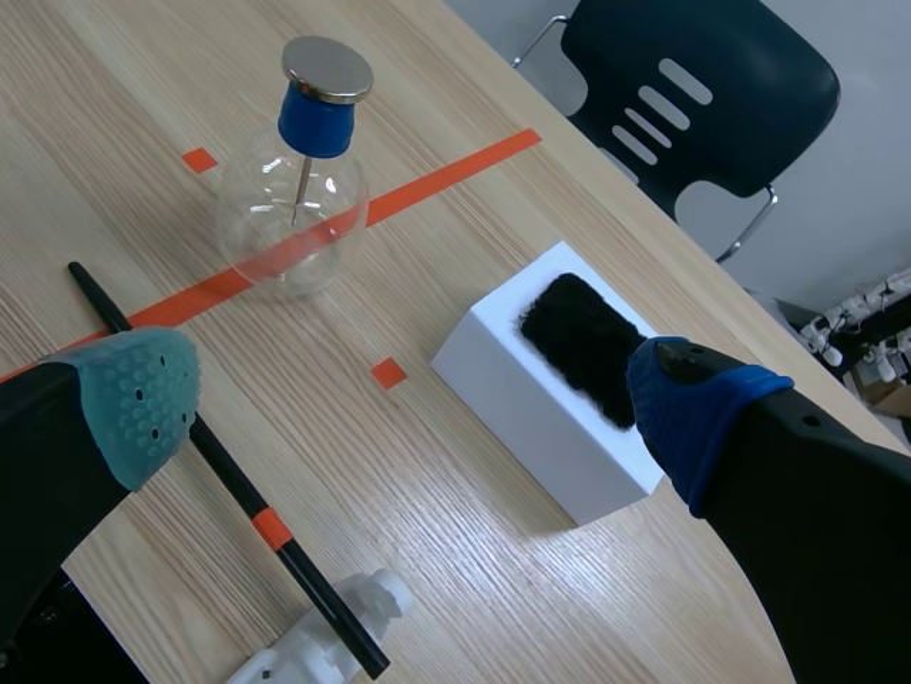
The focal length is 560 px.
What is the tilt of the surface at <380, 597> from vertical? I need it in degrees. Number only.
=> 8
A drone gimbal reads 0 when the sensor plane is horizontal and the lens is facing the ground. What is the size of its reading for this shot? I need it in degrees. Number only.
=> 37
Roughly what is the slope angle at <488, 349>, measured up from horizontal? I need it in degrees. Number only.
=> 89
